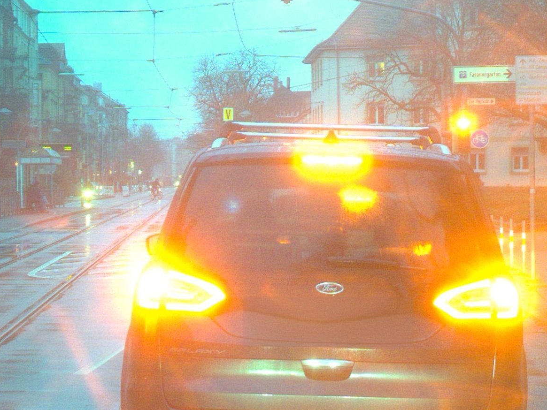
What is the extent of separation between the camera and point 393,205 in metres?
6.71

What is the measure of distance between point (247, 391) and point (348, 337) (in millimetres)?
481

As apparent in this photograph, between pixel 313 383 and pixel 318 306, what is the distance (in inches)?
12.4

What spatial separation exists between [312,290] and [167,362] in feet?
2.24

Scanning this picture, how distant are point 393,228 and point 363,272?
0.22 m

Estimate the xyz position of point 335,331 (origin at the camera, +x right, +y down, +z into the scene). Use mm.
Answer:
(258, 521, 6650)

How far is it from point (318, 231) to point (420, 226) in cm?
43

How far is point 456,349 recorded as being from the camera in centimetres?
668

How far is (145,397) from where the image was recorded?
6.76m

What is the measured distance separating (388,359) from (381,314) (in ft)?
0.61

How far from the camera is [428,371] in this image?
6639 mm

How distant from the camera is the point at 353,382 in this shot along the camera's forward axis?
665cm

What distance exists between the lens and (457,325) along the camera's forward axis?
668cm

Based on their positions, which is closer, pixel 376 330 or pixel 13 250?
pixel 376 330

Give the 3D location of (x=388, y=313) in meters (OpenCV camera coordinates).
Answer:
(0.48, 0.45, 6.68)

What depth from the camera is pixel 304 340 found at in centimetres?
670

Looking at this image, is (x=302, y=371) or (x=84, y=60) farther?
(x=84, y=60)

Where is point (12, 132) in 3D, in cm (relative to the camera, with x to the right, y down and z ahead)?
(-915, -252, 5658)

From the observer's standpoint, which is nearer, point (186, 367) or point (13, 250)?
point (186, 367)

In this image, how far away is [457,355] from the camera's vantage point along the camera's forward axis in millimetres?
6674

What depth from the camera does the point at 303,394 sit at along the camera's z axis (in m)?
6.61
